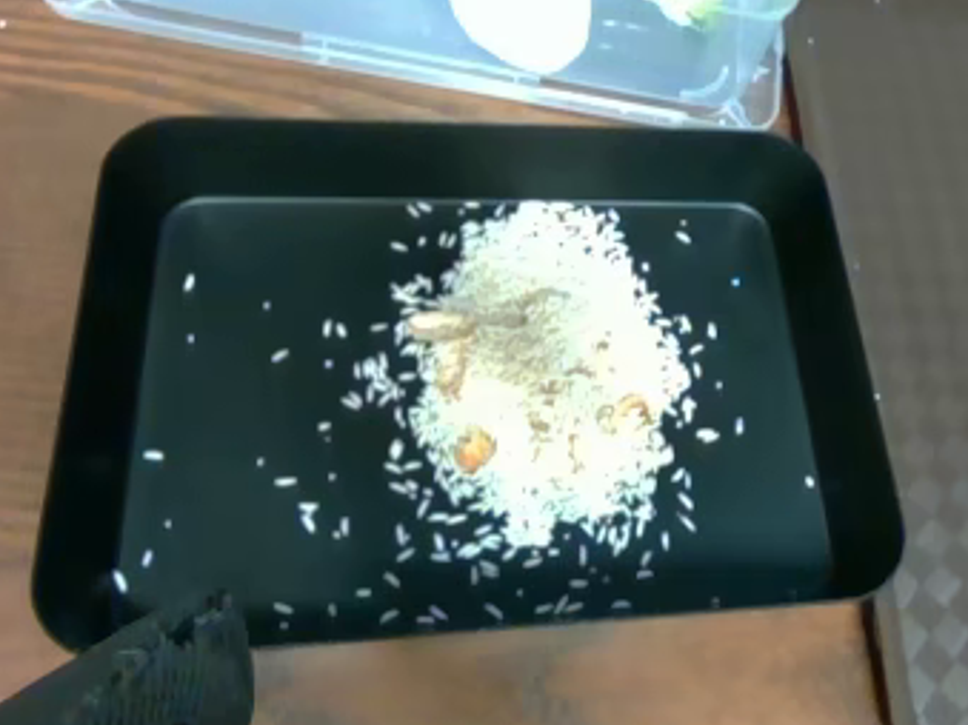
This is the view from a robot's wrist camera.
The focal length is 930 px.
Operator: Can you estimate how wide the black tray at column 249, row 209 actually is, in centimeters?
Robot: 18.6 centimeters
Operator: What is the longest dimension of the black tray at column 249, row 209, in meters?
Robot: 0.273 meters
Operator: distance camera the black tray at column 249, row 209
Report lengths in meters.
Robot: 0.366 meters
